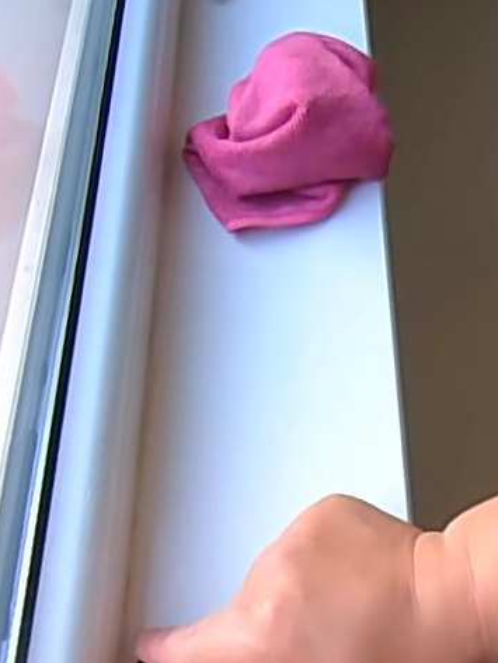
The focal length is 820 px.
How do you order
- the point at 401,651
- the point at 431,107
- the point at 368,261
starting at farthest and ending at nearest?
the point at 431,107
the point at 368,261
the point at 401,651

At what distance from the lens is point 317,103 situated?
0.438 m

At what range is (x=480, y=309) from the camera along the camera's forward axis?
237.8 centimetres

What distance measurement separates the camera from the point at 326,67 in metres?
0.467

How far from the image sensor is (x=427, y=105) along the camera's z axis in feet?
6.630

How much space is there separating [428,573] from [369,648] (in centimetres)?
3.5

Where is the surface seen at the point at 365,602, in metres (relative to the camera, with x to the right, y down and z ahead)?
(0.043, 0.096, 0.302)

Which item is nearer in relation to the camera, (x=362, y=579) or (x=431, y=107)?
(x=362, y=579)

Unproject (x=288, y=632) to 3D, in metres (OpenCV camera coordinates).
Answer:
(0.015, 0.105, 0.299)

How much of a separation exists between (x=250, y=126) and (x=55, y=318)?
0.480 ft

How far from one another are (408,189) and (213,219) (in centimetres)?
180.9

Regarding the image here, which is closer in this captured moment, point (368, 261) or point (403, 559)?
point (403, 559)

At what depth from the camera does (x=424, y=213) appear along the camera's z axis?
2207 millimetres

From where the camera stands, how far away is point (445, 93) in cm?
199.7

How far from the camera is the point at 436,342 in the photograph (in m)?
2.415

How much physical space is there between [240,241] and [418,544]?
0.205m

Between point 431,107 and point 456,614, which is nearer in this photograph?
point 456,614

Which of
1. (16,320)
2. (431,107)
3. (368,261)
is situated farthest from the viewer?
(431,107)

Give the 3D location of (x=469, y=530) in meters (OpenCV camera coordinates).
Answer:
(0.087, 0.077, 0.320)

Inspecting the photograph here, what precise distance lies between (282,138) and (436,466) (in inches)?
91.44

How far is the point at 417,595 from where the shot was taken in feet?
0.998

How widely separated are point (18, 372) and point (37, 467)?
4.3 centimetres

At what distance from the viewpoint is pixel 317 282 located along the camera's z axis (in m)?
0.464
